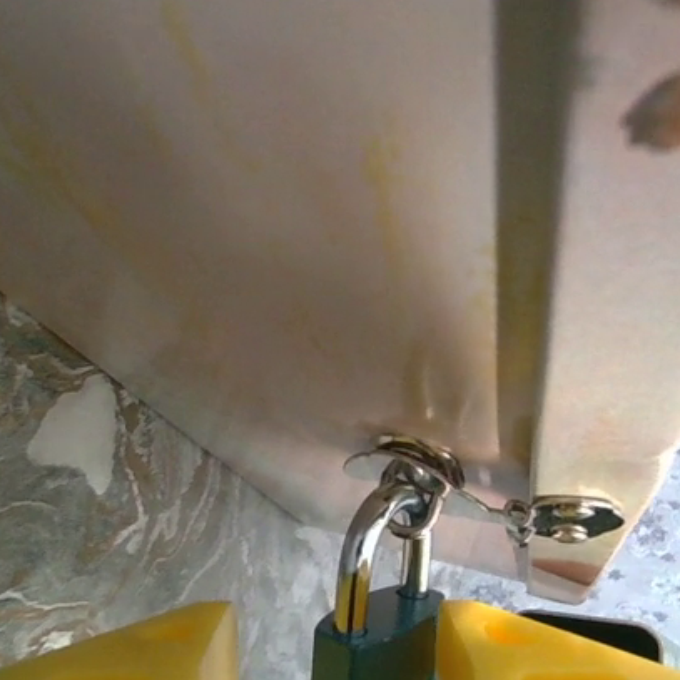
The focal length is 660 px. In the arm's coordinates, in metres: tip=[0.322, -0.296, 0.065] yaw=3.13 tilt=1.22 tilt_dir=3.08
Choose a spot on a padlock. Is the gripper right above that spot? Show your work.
Padlock: at (373, 657)
Spot straight below the gripper: (59, 554)
Error right in the picture: about -0.007 m (as if seen from straight overhead; perspective puts the point's pixel right of the landing spot)
Error up in the picture: about 0.007 m (as if seen from straight overhead; perspective puts the point's pixel below the landing spot)
Picture right, in the arm's axes = (cos(yaw), sin(yaw)) = (cos(3.13), sin(3.13)) = (-1.000, 0.012)
Picture up, in the arm's axes = (-sin(yaw), cos(yaw)) = (-0.012, -1.000)
Move = error right * picture right + error up * picture up = -0.007 * (-1.000, 0.012) + 0.007 * (-0.012, -1.000) = (0.007, -0.007) m
Target = tip + move = (0.322, -0.296) + (0.007, -0.007) = (0.329, -0.303) m
Distance to move = sqrt(0.007^2 + (-0.007)^2) = 0.010 m
Lined up (within 0.02 m)? 0.010 < 0.02, so yes
